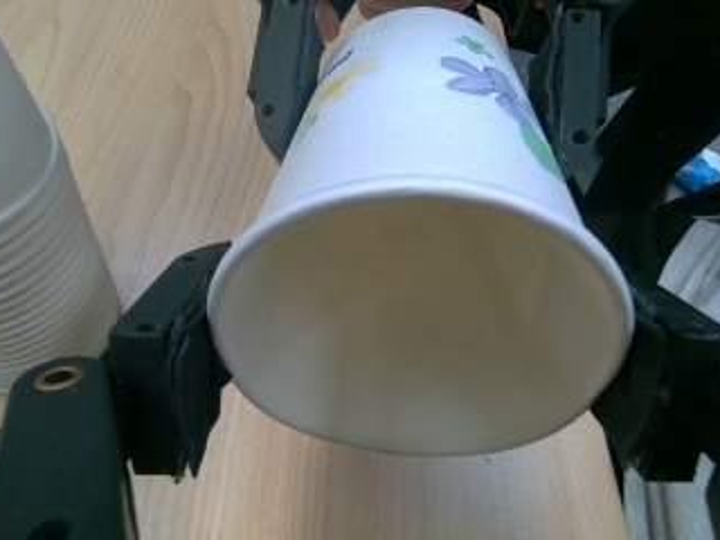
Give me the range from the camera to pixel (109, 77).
12.3 inches
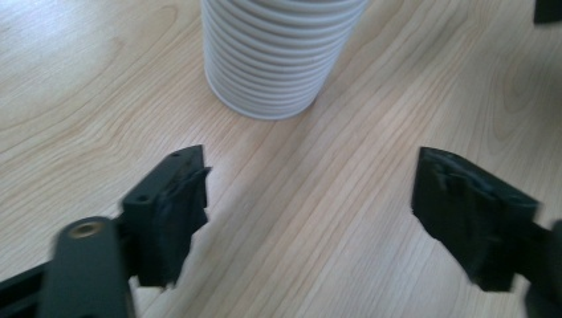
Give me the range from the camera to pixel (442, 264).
6.1 inches
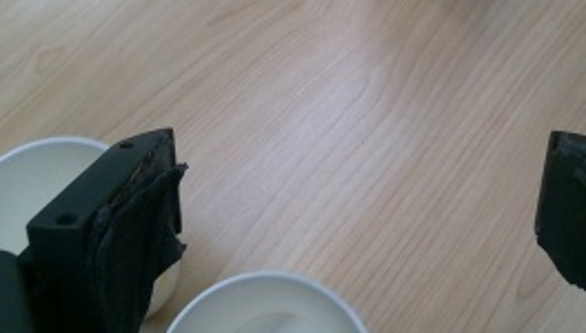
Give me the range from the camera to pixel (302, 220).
9.7 inches
